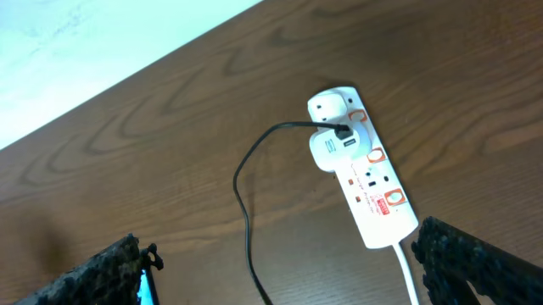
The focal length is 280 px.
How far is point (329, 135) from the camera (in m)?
0.33
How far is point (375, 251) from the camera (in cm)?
34.3
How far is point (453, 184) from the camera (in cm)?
32.7
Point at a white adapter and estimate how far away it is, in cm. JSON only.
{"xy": [351, 156], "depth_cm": 32.0}
